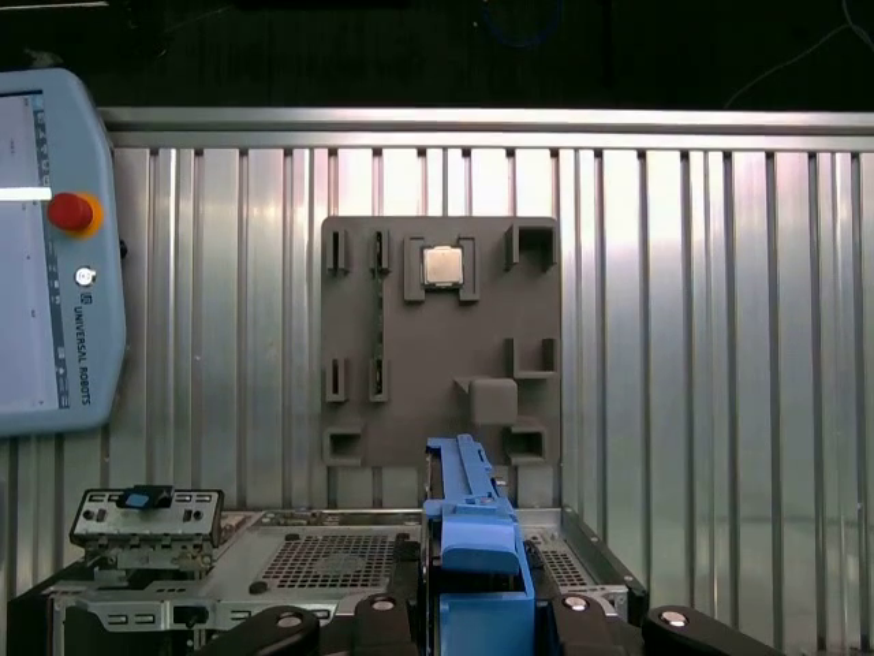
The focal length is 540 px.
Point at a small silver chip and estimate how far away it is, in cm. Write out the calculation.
Pixel: (440, 267)
Opposite edges: (443, 246), (443, 287)
Size in pixels = 287 - 246 = 41 px
Actual size: about 3.5 cm
Depth = focal length * actual size / size in pixels = 540 * 3.5 / 41 = 46.1 cm
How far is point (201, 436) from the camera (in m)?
0.467
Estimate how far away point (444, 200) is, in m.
0.479
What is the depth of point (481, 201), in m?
0.480
